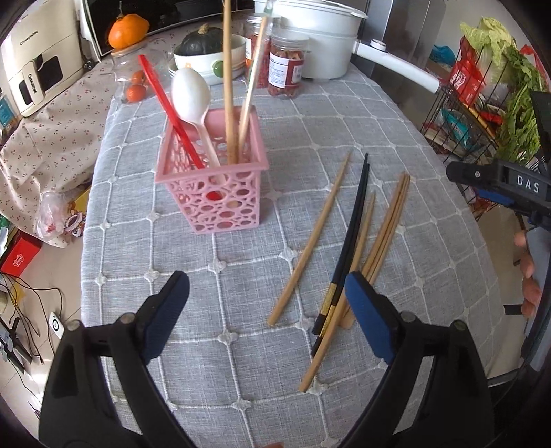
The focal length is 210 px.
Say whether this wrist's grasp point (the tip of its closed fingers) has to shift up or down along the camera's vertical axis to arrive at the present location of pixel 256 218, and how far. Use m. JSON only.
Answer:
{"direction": "up", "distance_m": 0.033}

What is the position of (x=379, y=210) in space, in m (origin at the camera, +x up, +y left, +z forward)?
(0.007, -0.139, 0.233)

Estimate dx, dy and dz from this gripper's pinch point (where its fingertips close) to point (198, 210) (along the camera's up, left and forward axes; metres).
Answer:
(0.040, 0.056, 0.040)

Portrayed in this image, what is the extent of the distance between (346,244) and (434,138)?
1.443ft

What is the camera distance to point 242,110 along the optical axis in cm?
15.4

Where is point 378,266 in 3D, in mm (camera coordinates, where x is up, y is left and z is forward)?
(-53, -118, 197)

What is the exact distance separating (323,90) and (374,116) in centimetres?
11.1

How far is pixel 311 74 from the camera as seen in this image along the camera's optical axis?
0.34 metres

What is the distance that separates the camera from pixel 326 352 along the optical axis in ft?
0.53

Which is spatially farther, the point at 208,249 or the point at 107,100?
the point at 107,100

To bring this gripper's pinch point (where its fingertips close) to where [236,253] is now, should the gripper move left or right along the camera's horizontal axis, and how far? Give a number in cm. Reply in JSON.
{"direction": "left", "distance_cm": 2.9}

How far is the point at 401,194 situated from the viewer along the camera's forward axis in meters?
0.24

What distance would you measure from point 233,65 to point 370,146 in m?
0.28

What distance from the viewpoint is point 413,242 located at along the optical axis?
21.3cm

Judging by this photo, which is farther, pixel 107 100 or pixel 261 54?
pixel 107 100

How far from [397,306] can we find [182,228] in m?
0.24

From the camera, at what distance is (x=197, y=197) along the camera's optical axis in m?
0.15

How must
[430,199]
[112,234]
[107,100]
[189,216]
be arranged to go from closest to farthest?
[189,216] → [112,234] → [430,199] → [107,100]

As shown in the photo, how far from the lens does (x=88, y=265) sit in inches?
7.25

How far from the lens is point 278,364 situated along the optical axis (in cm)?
15.5

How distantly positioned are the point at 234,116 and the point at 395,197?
217 millimetres

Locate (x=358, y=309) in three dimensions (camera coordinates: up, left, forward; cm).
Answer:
(-4.4, -4.4, 8.7)

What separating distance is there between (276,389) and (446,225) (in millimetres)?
299

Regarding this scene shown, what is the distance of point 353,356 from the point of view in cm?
15.6

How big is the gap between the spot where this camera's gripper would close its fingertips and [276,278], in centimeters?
6.8

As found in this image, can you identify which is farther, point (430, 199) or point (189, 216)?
point (430, 199)

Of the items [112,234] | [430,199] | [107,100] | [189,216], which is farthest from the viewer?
[107,100]
